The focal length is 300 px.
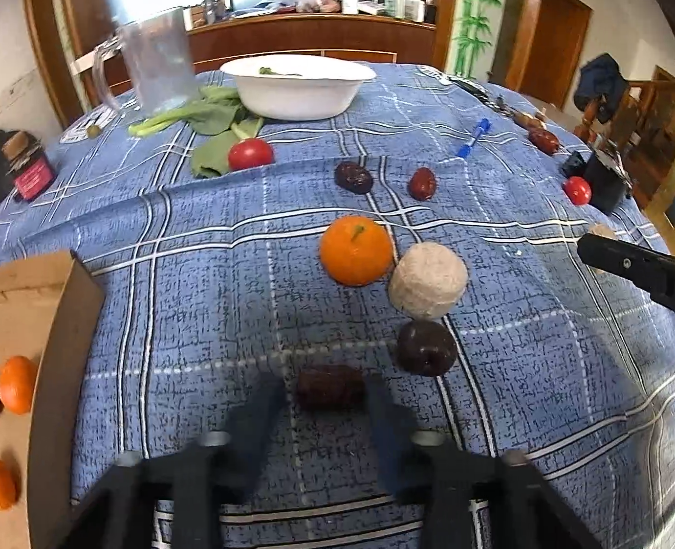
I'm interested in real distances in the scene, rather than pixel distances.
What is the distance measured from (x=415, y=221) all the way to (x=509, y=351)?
0.315 feet

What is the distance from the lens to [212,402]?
0.112 metres

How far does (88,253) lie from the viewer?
0.526ft

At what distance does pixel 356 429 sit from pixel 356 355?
0.033 metres

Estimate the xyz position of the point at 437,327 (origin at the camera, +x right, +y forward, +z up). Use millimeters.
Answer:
(43, 124, -22)

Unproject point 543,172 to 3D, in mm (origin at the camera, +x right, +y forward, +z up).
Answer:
(215, 247, 111)

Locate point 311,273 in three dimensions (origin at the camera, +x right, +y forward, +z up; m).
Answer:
(-0.014, 0.156, 0.000)

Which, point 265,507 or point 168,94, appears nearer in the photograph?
point 265,507

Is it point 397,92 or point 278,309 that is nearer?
point 278,309

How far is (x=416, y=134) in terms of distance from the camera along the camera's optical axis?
0.260m

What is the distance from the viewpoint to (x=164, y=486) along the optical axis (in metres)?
0.053

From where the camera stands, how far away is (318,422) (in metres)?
0.111

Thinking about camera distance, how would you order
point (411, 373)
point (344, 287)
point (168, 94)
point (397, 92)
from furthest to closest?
point (397, 92) → point (168, 94) → point (344, 287) → point (411, 373)

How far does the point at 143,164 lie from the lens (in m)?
0.223

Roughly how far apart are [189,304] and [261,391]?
0.231 ft

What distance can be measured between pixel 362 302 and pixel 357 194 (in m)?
0.085

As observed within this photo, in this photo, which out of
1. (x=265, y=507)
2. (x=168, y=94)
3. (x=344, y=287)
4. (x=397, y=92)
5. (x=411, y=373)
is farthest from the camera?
(x=397, y=92)

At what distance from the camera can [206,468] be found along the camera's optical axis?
58 millimetres

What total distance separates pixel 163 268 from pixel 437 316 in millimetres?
151

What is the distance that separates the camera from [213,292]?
145 mm

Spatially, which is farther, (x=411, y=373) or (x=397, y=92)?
(x=397, y=92)

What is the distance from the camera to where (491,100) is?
14.81 inches

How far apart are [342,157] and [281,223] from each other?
0.229 feet
